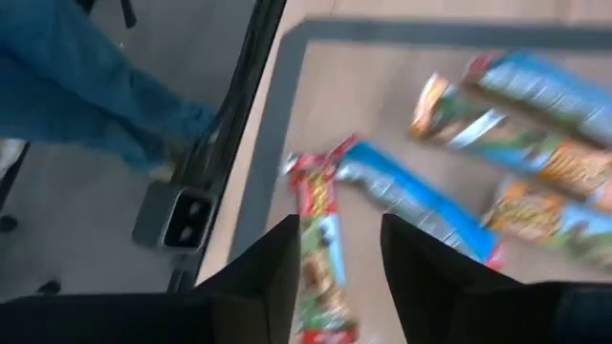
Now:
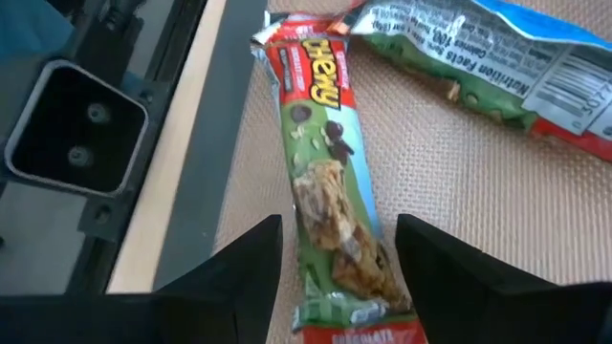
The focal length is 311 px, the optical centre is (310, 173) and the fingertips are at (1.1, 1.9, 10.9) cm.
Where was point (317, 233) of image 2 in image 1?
[312, 287]
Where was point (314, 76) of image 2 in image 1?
[314, 200]
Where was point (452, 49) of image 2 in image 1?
[385, 192]
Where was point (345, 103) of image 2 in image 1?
[331, 212]
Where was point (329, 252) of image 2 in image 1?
[317, 297]
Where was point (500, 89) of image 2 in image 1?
[408, 215]
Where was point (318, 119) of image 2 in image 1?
[316, 225]
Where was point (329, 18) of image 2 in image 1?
[323, 158]
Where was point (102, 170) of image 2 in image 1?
[194, 237]
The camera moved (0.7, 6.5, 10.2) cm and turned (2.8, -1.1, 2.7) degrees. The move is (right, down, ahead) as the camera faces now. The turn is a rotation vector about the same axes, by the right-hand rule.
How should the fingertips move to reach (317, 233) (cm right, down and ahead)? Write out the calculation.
Same point in image 1: (312, 287)
Lens distortion: small
Without the rotation = (312, 287) rotated by (-2.8, 1.1, -2.7) degrees = (324, 304)
Shift in y = 304 − 233 = 71 px
Pixels from centre = 304 − 173 = 131 px
Depth = (focal length × move down − pixels from centre × move ahead) ÷ shift = (311 × 6.5 − 131 × 10.2) ÷ 71 = (2021.5 − 1336.2) ÷ 71 = 685.3 ÷ 71 = 9.7 cm
Right of the camera = (x − centre x) × depth ÷ focal length = (317 − 310) × 9.7 ÷ 311 = 0.2 cm
Down from the camera = (y − centre y) × depth ÷ focal length = (233 − 173) × 9.7 ÷ 311 = 1.9 cm
From the fingertips = (right, down, depth) − fingertips = (0.2, 1.9, 9.7) − (1.1, 1.9, 10.9) = (-0.9, 0.0, -1.2) cm
Would the fingertips close on that exact spot? yes
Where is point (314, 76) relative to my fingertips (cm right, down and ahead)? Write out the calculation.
Same point in image 1: (314, 200)
Lens distortion: small
Without the rotation = (314, 200) rotated by (-2.8, 1.1, -2.7) degrees = (322, 215)
Shift in y = 215 − 76 = 139 px
Pixels from centre = 215 − 173 = 42 px
Depth = (focal length × move down − pixels from centre × move ahead) ÷ shift = (311 × 6.5 − 42 × 10.2) ÷ 139 = (2021.5 − 428.4) ÷ 139 = 1593.1 ÷ 139 = 11.5 cm
Right of the camera = (x − centre x) × depth ÷ focal length = (314 − 310) × 11.5 ÷ 311 = 0.1 cm
Down from the camera = (y − centre y) × depth ÷ focal length = (76 − 173) × 11.5 ÷ 311 = -3.6 cm
From the fingertips = (right, down, depth) − fingertips = (0.1, -3.6, 11.5) − (1.1, 1.9, 10.9) = (-1.0, -5.5, 0.6) cm
Would the fingertips close on that exact spot? no
